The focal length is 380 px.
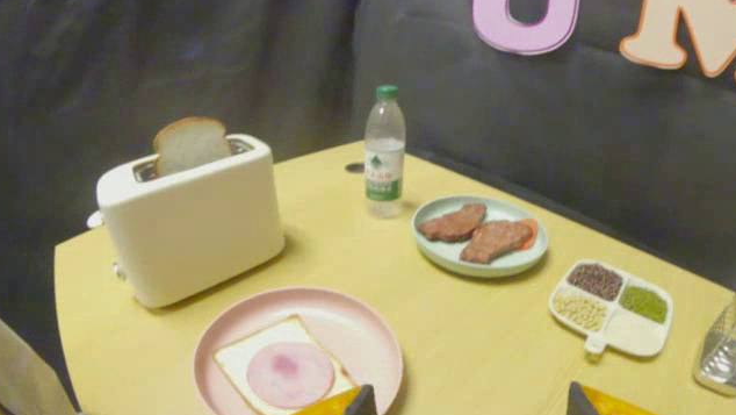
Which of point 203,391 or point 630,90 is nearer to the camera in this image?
point 203,391

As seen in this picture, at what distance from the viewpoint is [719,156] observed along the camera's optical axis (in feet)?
1.251

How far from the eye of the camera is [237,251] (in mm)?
472

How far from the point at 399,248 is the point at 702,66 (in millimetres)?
560

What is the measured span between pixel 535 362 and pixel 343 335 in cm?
20.9

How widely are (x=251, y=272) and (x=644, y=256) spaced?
1.969ft

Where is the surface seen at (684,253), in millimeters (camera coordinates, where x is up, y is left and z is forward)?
(-82, -531, 480)

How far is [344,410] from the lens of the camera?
0.374 feet

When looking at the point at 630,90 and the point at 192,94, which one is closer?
the point at 630,90

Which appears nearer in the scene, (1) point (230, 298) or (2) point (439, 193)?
(1) point (230, 298)

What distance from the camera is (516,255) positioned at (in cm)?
51.0

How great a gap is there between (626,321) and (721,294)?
219 mm

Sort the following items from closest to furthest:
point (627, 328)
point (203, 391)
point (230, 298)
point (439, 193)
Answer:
point (203, 391) < point (627, 328) < point (230, 298) < point (439, 193)

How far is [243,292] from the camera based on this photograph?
1.547ft

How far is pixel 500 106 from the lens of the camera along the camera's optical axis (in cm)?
71.1

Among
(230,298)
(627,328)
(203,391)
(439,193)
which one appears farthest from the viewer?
(439,193)

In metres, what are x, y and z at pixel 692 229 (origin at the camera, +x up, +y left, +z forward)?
(-0.030, -0.521, 0.455)

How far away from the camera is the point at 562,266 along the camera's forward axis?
1.591 feet

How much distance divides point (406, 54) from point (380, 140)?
43.3cm

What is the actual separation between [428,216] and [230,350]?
0.385 metres

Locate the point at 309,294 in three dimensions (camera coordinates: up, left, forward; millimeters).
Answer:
(-109, 70, 420)

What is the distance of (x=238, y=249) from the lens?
0.472m

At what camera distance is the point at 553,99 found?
60.2 cm
